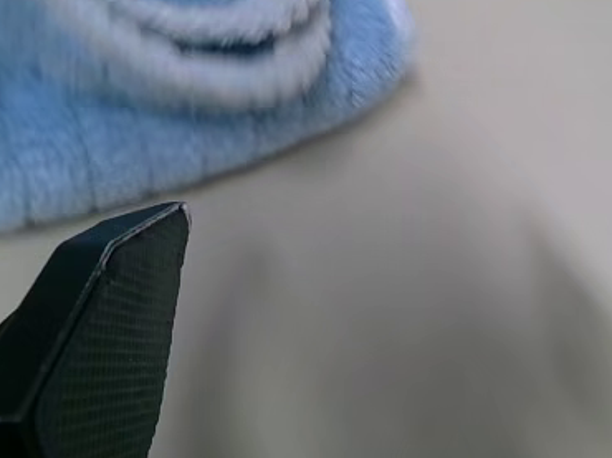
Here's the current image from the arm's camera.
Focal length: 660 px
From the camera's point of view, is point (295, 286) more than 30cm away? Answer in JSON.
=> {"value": false}
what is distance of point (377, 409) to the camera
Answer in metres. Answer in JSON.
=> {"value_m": 0.128}
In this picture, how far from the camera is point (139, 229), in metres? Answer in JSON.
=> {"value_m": 0.086}
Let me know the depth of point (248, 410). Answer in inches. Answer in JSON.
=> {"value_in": 4.8}
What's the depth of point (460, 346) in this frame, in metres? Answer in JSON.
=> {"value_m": 0.138}
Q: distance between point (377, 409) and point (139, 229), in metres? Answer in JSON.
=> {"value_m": 0.065}
